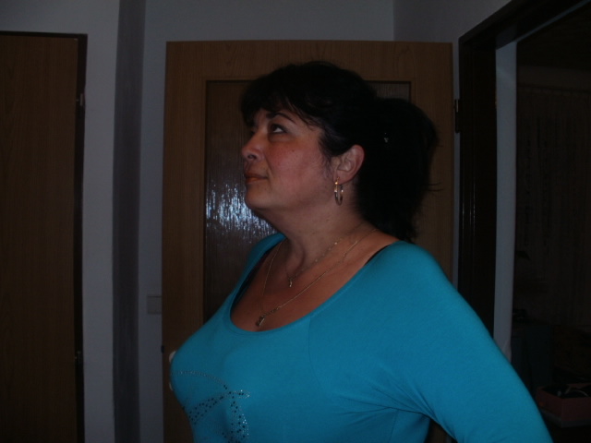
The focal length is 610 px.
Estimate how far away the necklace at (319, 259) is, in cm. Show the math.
Endpoints: (286, 277), (363, 227)
Real span ≈ 14.1 cm
Span in the image = √((363 − 286)² + (277 − 227)²) = 92 px
Depth = focal length × real span / span in the image = 610 × 14.1 / 92 = 93.5 cm
